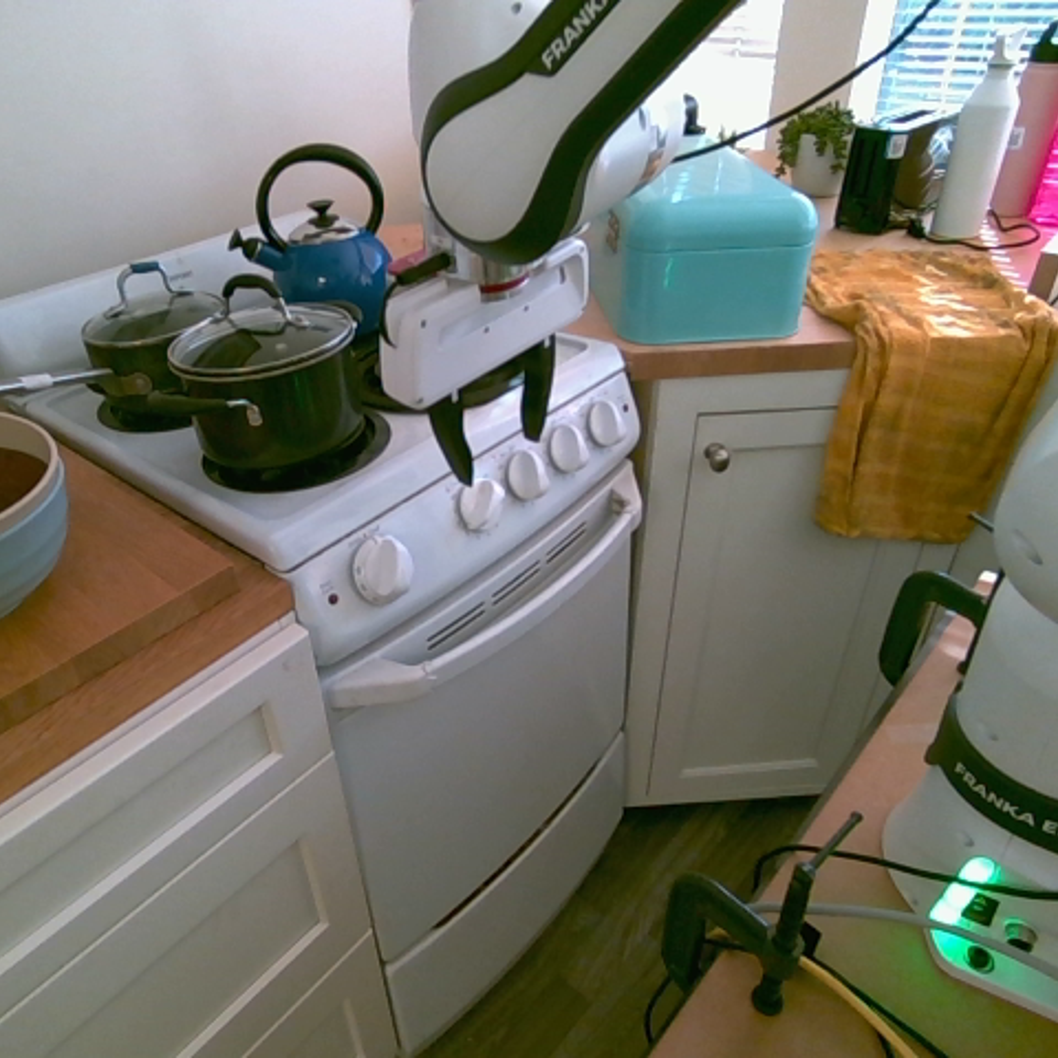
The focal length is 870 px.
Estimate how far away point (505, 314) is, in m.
0.654
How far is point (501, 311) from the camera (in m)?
0.651
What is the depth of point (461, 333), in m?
0.630
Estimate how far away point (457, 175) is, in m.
0.458
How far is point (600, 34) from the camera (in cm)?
39.5
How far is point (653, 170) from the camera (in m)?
0.527
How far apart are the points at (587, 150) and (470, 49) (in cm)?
14.7
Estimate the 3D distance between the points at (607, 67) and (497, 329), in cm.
26.3
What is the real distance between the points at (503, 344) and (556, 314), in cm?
6.1
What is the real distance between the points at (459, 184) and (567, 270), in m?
0.243
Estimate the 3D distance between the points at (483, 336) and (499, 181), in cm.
20.2
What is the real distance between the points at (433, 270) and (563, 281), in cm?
13.2
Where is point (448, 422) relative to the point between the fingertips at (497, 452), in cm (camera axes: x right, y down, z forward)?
-4.2, -1.8, -7.1
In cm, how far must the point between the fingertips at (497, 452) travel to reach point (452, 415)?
8.8
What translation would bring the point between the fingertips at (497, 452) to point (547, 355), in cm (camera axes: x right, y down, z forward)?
4.0, -7.8, -2.4
